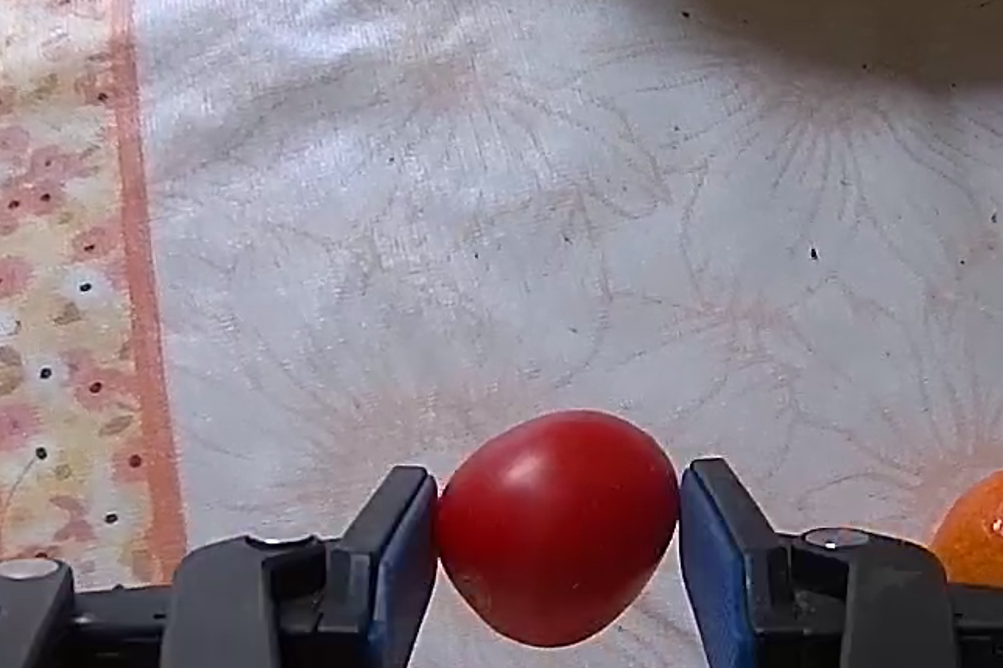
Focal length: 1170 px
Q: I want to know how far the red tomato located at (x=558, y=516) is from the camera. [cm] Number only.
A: 14.8
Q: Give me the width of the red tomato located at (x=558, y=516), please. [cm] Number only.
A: 3.4
